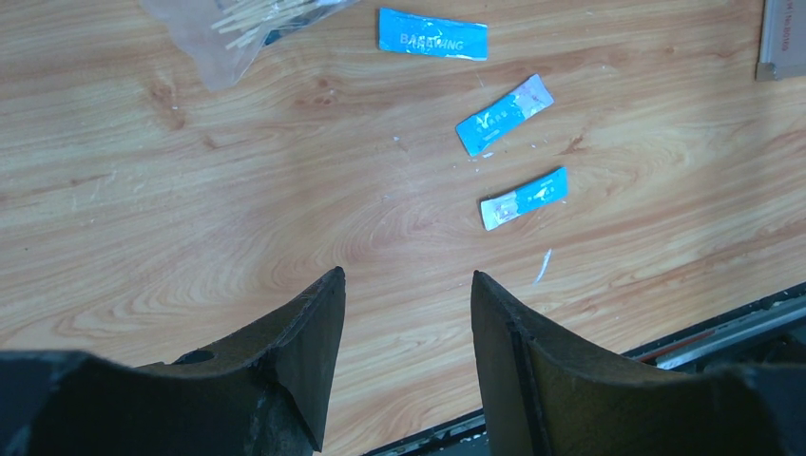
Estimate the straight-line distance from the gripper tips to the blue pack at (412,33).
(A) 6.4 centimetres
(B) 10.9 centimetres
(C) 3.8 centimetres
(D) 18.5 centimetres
(D)
